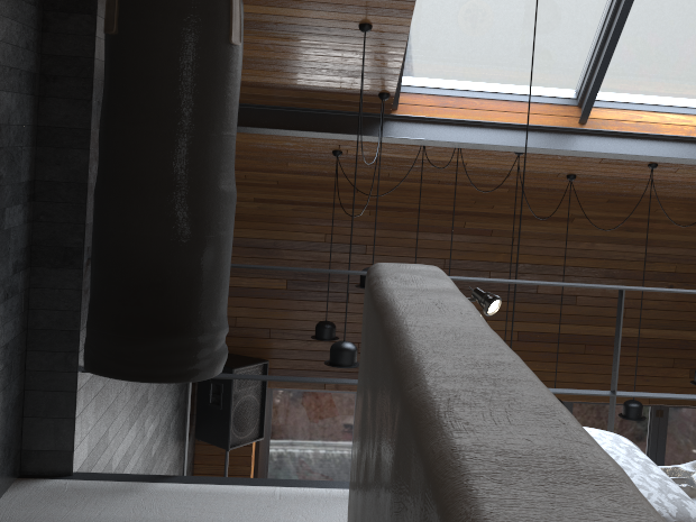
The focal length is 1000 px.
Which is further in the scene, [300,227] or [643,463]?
[300,227]

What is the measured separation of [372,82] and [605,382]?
434 centimetres

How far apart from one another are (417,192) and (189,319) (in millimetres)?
5127

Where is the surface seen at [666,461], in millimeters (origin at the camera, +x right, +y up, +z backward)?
(3122, -1972, -9704)

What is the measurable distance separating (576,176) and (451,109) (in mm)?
1456

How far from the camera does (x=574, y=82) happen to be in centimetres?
662

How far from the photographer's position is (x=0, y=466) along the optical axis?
398cm

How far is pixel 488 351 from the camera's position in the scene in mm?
1808

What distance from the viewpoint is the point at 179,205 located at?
309cm

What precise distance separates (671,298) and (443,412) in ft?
26.8

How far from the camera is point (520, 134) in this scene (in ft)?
21.7

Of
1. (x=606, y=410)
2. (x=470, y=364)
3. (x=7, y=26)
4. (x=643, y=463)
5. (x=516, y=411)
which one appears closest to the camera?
(x=516, y=411)

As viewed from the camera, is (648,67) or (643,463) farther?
(648,67)

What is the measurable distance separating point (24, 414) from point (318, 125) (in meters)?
3.00

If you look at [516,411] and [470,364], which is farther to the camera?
[470,364]

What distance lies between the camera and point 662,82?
6582mm

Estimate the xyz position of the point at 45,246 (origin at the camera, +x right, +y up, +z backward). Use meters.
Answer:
(-1.23, 0.06, -4.17)

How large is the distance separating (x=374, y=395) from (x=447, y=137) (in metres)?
4.54

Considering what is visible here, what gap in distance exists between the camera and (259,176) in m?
7.94

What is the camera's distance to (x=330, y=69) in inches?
235

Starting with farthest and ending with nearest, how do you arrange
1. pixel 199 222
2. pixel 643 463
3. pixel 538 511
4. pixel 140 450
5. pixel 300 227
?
pixel 300 227 > pixel 140 450 > pixel 199 222 > pixel 643 463 > pixel 538 511

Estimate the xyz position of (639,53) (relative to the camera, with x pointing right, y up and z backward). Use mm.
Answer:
(1914, 1363, -6361)

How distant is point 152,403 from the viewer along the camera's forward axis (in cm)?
634
